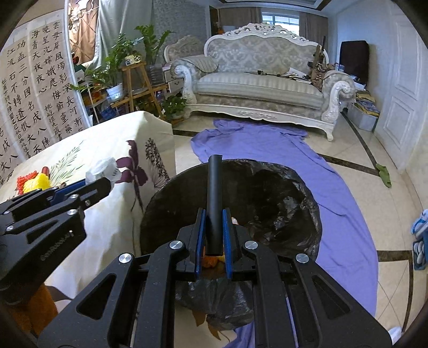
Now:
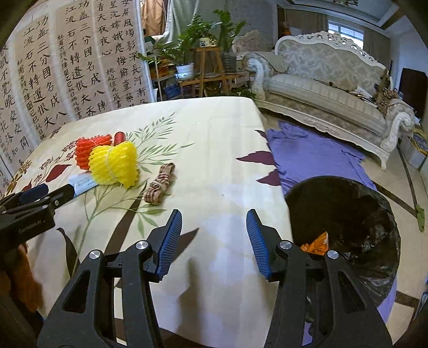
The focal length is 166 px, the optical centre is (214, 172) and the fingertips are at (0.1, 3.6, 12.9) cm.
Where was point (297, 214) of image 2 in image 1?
[187, 206]
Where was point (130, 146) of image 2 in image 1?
[41, 176]
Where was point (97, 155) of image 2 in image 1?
[26, 186]
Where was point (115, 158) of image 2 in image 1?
[34, 187]
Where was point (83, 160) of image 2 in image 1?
[22, 192]
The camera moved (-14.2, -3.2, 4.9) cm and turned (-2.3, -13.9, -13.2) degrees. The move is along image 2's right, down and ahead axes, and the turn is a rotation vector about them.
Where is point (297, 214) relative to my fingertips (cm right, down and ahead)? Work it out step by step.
In image 1: (187, 206)
Lens distortion: too large to triangulate
Depth by eye ~ 27.6 cm
Right of the camera ~ 15.5 cm
Down from the camera ~ 7.8 cm
Offset = (right, down, depth) - fingertips = (15.5, 7.8, 27.6) - (0.1, 3.6, 12.9) = (15.4, 4.2, 14.7) cm
Between the fingers? no
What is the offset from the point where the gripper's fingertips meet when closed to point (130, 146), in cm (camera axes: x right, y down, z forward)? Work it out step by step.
In image 1: (41, 176)
Lens distortion: too large to triangulate
Depth by eye ~ 17.1 cm
Right of the camera ~ -9.7 cm
Down from the camera ~ -3.0 cm
Offset = (right, down, depth) - fingertips = (-9.7, -3.0, 17.1) - (0.1, 3.6, 12.9) = (-9.8, -6.6, 4.2) cm
Between the fingers? no
